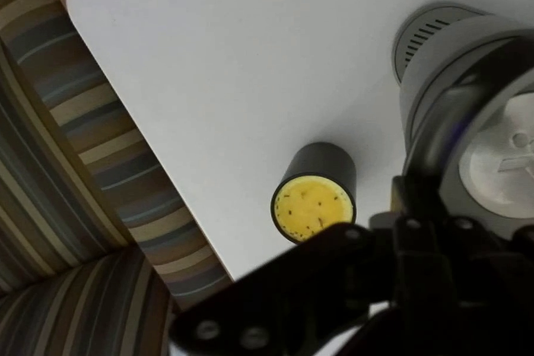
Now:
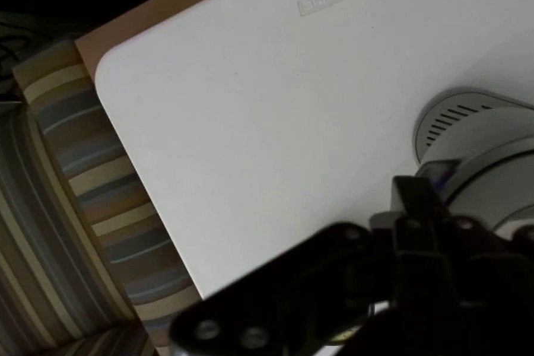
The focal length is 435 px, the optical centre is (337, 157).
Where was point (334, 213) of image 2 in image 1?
[316, 130]
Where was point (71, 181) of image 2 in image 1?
[52, 111]
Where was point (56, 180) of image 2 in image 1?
[33, 112]
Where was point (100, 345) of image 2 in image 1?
[98, 269]
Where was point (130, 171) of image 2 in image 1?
[113, 99]
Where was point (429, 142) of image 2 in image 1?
[408, 57]
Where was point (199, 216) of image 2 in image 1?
[186, 139]
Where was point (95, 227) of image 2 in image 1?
[82, 156]
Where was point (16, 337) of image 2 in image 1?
[13, 268]
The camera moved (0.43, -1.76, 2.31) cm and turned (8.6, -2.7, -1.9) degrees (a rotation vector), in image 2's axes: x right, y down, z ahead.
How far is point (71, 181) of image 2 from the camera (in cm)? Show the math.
Match in image 1: (52, 111)
Lens distortion: small
With the camera's turn undone = (52, 111) rotated by (-8.6, 2.7, 1.9) degrees = (83, 168)
Parallax in y = 168 - 181 = -13 px
Pixels from centre = 168 - 157 = 11 px
Depth = (focal length * move down - pixels from centre * move ahead) / parallax = (435 * (-1.76) - 11 * 2.31) / (-13) = (-765.6 - 25.41) / (-13) = -791.01 / (-13) = 60.8 cm
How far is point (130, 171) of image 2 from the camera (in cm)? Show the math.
Match in image 1: (113, 99)
Lens distortion: small
With the camera's turn undone = (113, 99) rotated by (-8.6, 2.7, 1.9) degrees = (141, 158)
Parallax in y = 158 - 171 = -13 px
Pixels from centre = 158 - 157 = 1 px
Depth = (focal length * move down - pixels from centre * move ahead) / parallax = (435 * (-1.76) - 1 * 2.31) / (-13) = (-765.6 - 2.31) / (-13) = -767.91 / (-13) = 59.1 cm
